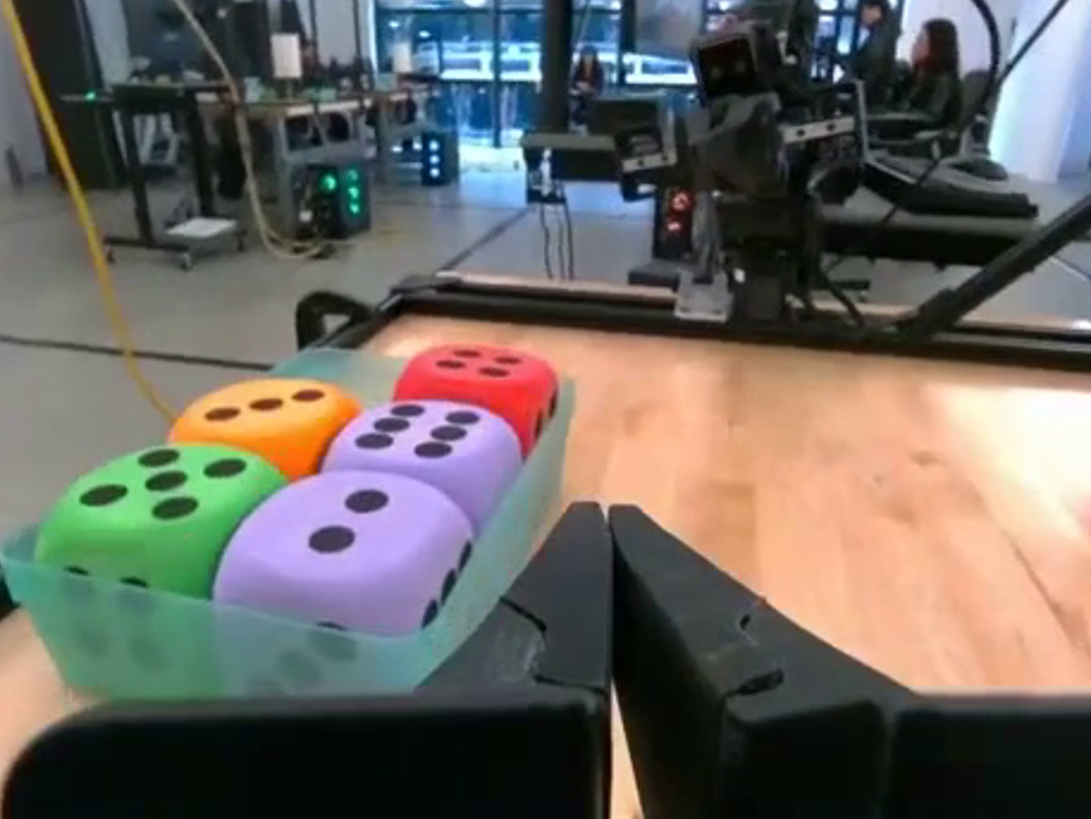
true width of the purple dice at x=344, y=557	3.2 inches
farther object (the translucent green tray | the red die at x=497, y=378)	the red die
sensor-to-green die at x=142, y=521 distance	11.3 inches
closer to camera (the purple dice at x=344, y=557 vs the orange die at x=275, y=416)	the purple dice
